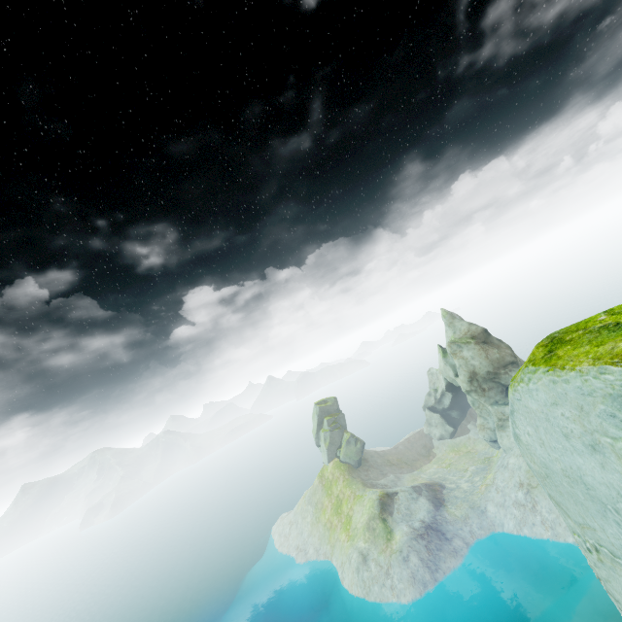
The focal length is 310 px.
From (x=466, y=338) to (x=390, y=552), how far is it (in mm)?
41982

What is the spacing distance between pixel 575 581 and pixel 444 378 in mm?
40172

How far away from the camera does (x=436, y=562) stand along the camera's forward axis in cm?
4769

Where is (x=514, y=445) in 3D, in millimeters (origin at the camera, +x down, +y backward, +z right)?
(24116, -55719, 36478)

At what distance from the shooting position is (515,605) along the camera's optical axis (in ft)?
132

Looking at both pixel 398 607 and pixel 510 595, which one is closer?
pixel 510 595

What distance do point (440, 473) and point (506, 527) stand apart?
19.2 metres

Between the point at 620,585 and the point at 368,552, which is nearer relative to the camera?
the point at 620,585

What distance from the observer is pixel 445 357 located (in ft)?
238

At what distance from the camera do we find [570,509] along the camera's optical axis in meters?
2.76

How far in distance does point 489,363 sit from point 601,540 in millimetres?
69920

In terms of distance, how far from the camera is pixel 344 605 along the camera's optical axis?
52.5 metres

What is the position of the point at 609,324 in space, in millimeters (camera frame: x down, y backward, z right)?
(97, -2299, 2209)

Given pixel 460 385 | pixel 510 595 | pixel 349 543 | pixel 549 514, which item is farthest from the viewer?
pixel 460 385

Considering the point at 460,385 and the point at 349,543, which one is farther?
the point at 460,385

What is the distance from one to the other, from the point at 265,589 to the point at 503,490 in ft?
177

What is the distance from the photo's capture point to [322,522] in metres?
69.2

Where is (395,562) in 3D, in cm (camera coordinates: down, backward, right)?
(3971, -4916, 1329)

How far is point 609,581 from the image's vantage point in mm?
2676

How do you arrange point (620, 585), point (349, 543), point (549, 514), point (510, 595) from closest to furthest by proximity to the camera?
1. point (620, 585)
2. point (510, 595)
3. point (549, 514)
4. point (349, 543)

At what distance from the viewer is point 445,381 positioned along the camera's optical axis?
75.9 metres

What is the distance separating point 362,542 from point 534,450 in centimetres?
6574

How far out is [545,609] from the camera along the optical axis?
38.0 m
